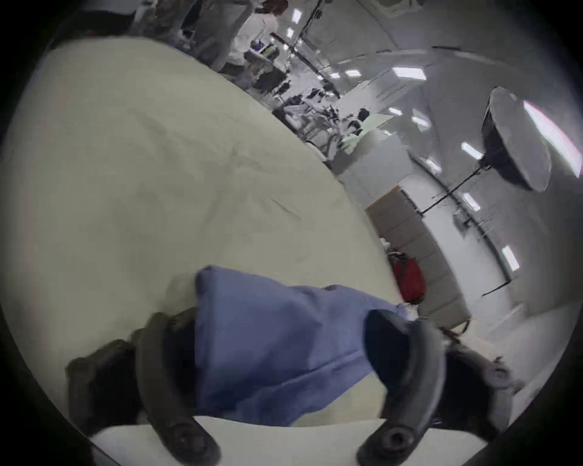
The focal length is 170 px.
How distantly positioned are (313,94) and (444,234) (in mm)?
6075

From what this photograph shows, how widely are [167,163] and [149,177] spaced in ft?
0.10

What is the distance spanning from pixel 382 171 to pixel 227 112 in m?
3.50

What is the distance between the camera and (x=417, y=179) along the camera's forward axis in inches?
245.88

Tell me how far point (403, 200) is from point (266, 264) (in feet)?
4.36

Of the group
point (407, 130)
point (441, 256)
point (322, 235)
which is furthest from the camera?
point (407, 130)

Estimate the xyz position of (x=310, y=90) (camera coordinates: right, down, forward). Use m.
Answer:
(0.379, -2.936, 2.755)

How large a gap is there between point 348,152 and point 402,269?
3231 millimetres

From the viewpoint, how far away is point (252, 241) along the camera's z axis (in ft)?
0.58

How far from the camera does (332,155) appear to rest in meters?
2.97

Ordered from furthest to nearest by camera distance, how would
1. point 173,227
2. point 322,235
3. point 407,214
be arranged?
point 407,214 → point 322,235 → point 173,227

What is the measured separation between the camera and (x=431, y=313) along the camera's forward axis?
2.306 feet

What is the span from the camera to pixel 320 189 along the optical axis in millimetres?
539

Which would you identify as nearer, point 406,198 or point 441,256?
point 441,256

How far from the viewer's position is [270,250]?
7.49 inches

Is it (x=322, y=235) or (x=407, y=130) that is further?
(x=407, y=130)

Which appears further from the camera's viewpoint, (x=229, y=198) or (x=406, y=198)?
(x=406, y=198)

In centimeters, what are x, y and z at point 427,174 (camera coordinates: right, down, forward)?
(613.6, -268.6, 596.5)

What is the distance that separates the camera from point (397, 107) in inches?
201.19

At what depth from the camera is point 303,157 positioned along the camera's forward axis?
65.2cm

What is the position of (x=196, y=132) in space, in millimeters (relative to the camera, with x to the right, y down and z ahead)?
(-138, -147, 198)

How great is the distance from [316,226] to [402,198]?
1.17 metres

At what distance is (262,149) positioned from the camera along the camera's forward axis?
0.35 m
